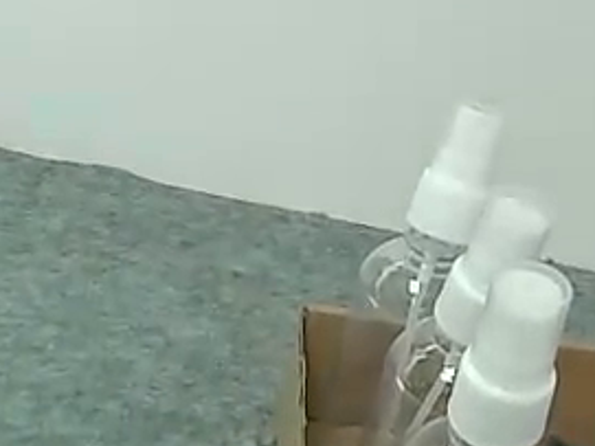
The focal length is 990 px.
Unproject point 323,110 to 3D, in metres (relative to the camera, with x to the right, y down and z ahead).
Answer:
(0.014, -0.058, 0.527)

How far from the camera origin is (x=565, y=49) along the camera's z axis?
0.489m

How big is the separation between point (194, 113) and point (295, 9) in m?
0.081

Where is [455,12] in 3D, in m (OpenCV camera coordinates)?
(0.077, -0.102, 0.488)

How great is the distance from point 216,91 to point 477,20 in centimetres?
13.9

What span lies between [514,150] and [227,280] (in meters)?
0.176

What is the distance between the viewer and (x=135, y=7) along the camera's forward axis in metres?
0.510

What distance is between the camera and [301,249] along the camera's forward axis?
48.3 centimetres

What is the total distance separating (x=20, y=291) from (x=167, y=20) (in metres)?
0.165

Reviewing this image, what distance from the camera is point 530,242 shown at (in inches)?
9.82

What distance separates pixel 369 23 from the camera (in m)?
0.497

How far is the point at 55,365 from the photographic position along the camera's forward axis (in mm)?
386

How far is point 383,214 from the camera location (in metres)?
0.555

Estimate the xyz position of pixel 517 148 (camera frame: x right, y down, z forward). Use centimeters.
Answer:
(11.6, -4.0, 52.3)

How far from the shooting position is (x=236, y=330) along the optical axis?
42.2 centimetres

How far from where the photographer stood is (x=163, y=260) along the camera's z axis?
456 millimetres
